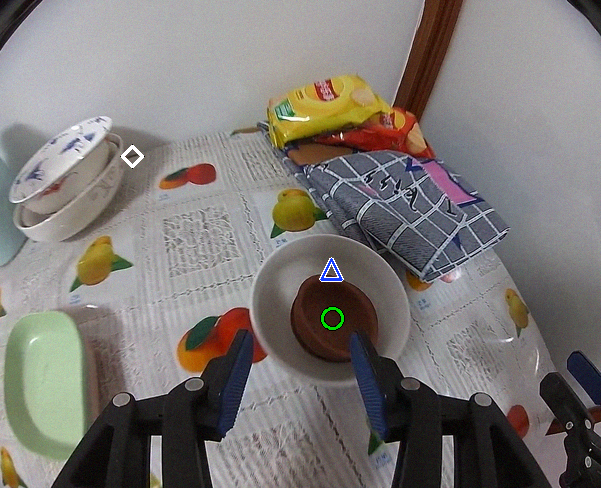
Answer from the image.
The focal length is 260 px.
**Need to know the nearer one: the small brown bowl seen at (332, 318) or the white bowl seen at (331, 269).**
the small brown bowl

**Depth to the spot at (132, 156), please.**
around 0.353 m

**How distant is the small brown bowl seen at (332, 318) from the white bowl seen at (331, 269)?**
around 0.049 m

